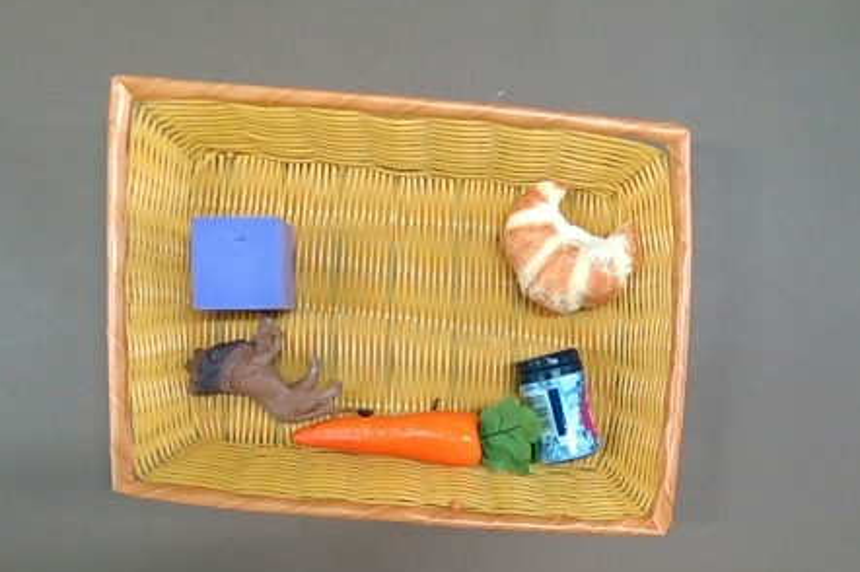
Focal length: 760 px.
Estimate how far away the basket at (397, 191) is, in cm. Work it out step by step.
Real span ≈ 39.4 cm
Edge pixels: (109, 287), (690, 331)
Span in pixels = sqrt((690 - 109)^2 + (331 - 287)^2) = 583 px
Distance = focal length * real span / span in pixels = 760 * 39.4 / 583 = 51.4 cm
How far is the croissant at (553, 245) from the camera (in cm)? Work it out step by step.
Real span ≈ 9.7 cm
Edge pixels: (506, 220), (626, 285)
Span in pixels = sqrt((626 - 506)^2 + (285 - 220)^2) = 136 px
Distance = focal length * real span / span in pixels = 760 * 9.7 / 136 = 54.2 cm
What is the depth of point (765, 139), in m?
0.576
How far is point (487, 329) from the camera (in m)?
0.579
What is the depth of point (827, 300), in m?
0.586
